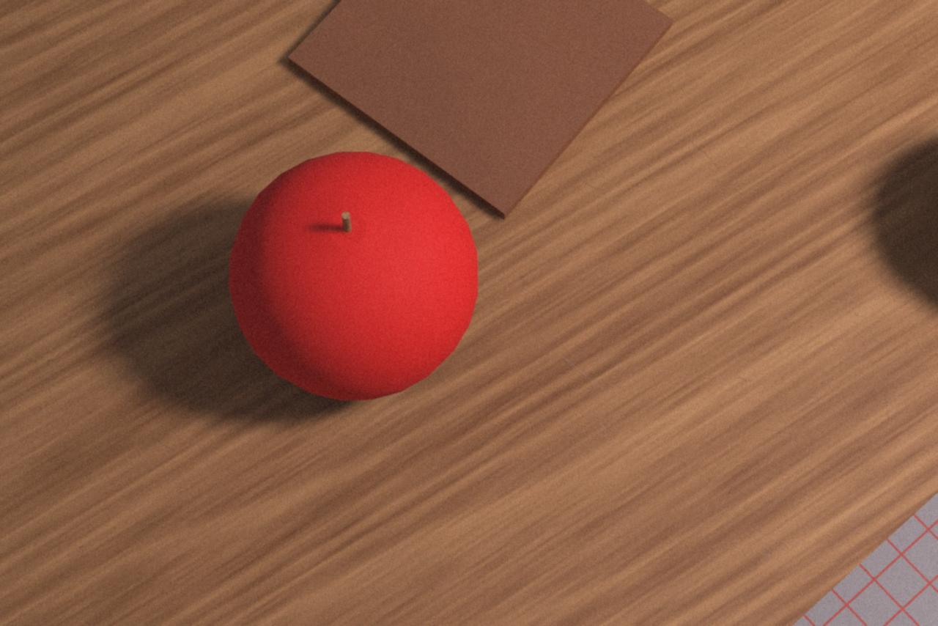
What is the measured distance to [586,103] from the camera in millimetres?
640

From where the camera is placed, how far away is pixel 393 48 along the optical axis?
0.65 m

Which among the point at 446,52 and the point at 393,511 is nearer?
the point at 393,511

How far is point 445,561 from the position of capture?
58.5cm

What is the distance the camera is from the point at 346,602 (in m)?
0.58

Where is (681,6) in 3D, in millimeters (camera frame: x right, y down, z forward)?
(79, -114, 662)

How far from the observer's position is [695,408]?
0.60m

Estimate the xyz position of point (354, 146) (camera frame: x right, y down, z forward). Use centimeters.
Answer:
(-4.1, -6.0, 64.0)

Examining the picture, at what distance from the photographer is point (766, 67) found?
2.140ft

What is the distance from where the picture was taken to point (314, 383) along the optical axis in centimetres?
56.3

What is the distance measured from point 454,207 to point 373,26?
0.364 ft

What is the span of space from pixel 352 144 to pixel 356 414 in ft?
0.34

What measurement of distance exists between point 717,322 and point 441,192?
113mm

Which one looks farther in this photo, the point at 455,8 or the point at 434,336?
the point at 455,8

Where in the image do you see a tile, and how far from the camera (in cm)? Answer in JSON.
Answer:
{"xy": [480, 78], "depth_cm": 64.4}

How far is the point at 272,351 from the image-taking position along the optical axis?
0.56 meters

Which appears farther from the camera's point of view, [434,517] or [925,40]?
[925,40]

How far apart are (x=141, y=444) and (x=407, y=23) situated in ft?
0.60
